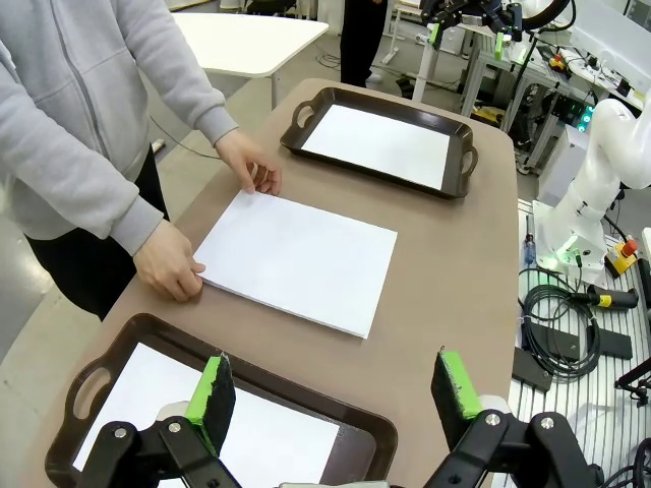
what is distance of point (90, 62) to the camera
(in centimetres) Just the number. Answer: 43.8
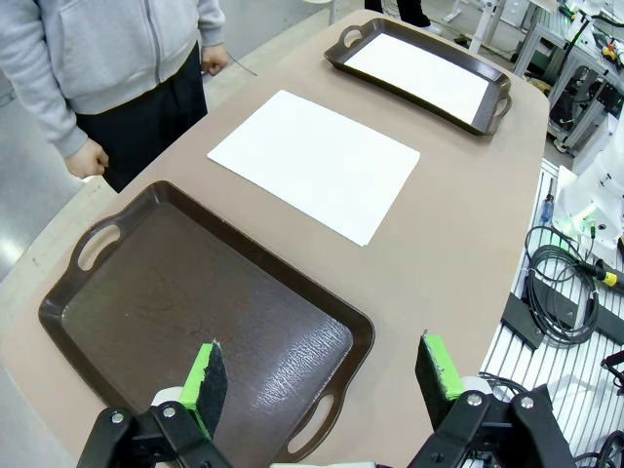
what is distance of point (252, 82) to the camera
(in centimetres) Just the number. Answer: 65.7
